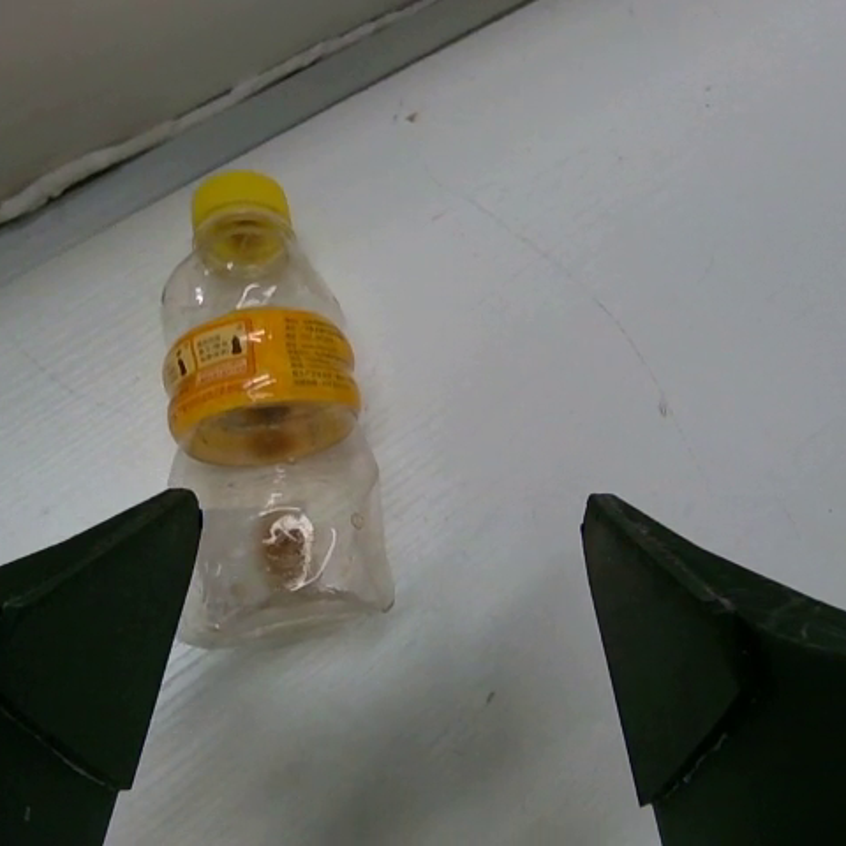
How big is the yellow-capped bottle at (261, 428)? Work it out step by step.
Actual span ≈ 15.0 cm
Edge pixels: (226, 171), (289, 630)
Apparent span = √((289 - 226)² + (630 - 171)²) = 463 px
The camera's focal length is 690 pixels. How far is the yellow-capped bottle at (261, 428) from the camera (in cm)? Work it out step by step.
Distance = focal length · actual span / apparent span = 690 · 15.0 / 463 = 22.4 cm
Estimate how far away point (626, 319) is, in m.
0.271
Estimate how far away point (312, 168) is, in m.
0.272
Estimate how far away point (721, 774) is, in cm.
8.1
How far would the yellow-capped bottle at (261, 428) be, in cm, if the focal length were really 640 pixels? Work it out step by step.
Distance = focal length · actual span / apparent span = 640 · 15.0 / 463 = 20.7 cm
